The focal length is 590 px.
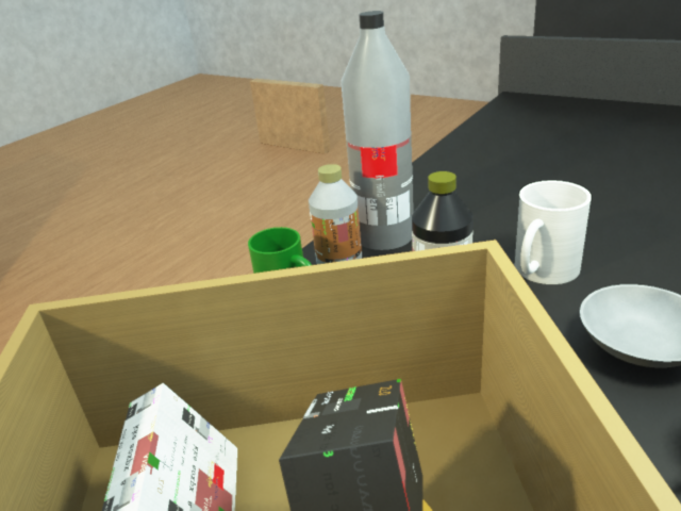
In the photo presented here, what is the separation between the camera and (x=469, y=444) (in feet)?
1.751

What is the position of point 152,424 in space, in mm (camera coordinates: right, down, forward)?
(-144, 129, 446)

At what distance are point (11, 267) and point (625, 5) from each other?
226.7cm

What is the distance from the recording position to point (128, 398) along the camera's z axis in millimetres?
539

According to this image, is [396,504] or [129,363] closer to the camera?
[396,504]

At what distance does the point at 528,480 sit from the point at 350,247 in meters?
0.390

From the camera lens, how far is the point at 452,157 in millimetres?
1104

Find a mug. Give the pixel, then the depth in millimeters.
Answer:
(551,231), 699 millimeters

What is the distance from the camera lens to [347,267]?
49.3 cm

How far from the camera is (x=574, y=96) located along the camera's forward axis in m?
1.326

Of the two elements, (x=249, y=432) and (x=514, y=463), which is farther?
(x=249, y=432)

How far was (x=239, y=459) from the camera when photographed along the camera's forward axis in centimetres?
54.1

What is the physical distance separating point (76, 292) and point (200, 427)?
5.900ft

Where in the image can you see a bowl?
(648, 325)

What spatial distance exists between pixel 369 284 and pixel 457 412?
0.165 m

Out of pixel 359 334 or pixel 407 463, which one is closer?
pixel 407 463

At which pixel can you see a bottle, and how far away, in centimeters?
[379, 136], 75.4 centimeters

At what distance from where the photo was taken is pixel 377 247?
33.15 inches

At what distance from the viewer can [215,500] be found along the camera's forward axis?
46.1 cm

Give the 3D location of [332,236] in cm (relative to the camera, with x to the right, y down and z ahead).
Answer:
(-1.1, -2.4, 77.2)
